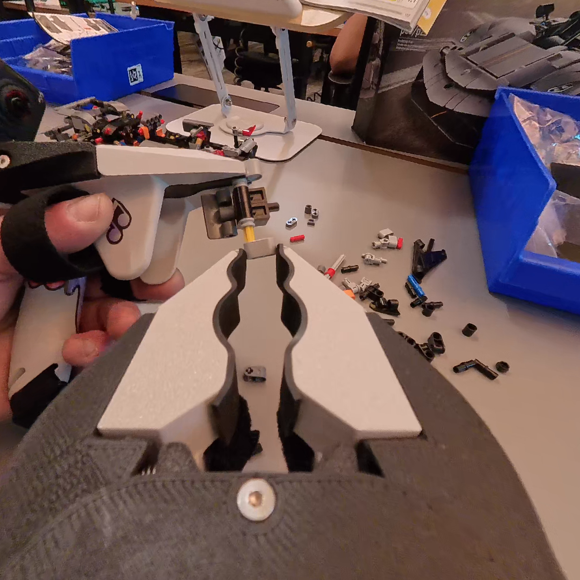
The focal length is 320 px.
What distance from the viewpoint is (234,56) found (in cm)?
174.9

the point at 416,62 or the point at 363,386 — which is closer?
the point at 363,386

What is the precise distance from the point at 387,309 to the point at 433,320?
0.123 ft

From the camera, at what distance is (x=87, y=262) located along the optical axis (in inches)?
5.39

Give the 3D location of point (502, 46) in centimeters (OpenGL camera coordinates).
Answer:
(24.9, 29.0, -39.4)

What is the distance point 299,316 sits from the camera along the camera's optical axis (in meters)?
0.098

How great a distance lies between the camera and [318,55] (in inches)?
114.11

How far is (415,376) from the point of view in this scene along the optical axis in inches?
3.10

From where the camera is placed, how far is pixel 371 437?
6.6 cm

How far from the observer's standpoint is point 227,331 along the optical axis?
0.341 feet

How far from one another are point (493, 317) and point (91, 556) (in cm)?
30.7

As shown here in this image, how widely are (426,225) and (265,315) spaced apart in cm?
22.4

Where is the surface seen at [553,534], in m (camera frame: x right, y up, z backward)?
(0.131, -0.123, -0.178)

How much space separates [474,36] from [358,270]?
0.339 meters

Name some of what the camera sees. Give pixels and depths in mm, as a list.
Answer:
- yellow axle [250,234]: 152 mm
- tabletop [353,196]: 397 mm
- partly built model [127,129]: 375 mm

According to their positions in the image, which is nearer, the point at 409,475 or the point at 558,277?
the point at 409,475

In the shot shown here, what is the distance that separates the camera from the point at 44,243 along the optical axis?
0.120 m

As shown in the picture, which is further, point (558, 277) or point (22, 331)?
point (558, 277)
